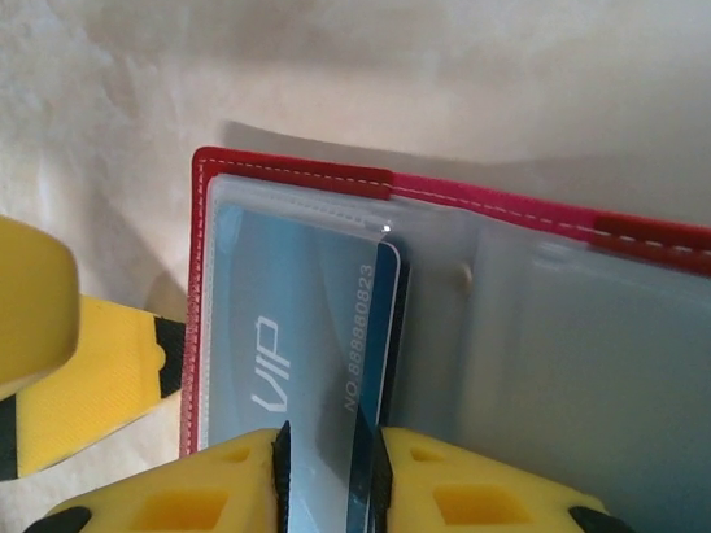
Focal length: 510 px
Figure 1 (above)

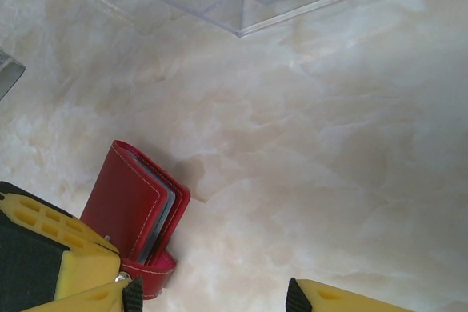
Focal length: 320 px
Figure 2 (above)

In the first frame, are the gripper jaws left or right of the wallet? left
